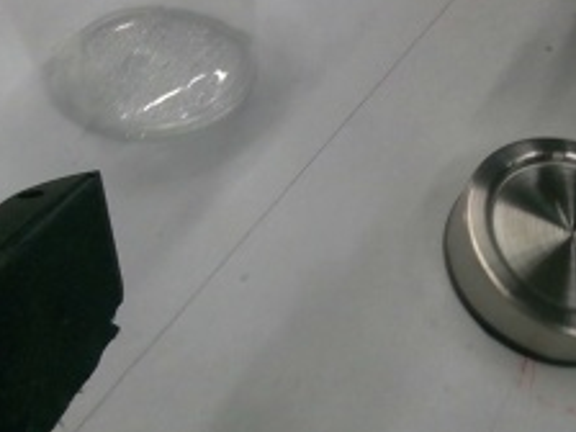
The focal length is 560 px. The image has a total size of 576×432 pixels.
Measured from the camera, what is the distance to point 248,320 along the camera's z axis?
163 millimetres

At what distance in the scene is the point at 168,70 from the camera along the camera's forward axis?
21.5cm

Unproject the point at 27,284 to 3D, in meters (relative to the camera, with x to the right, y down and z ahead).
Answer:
(-0.031, 0.008, 0.071)

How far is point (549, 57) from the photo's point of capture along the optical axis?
226 mm

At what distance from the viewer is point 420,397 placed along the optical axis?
15.1cm

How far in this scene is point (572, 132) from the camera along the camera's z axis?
0.205 meters

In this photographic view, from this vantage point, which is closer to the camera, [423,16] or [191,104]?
[191,104]

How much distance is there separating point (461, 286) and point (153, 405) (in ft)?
0.306

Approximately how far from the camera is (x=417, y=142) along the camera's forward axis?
200 millimetres

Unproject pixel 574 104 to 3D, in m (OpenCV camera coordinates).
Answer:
(0.115, -0.045, 0.213)

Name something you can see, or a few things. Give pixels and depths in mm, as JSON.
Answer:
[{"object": "lid", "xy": [567, 245], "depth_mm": 157}]

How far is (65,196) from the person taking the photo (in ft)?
0.262

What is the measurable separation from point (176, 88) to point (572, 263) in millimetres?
148

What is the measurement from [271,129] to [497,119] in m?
0.086

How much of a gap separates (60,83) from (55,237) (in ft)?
0.496

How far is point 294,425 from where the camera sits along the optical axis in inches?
5.80

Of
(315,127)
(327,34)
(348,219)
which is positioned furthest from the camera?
(327,34)
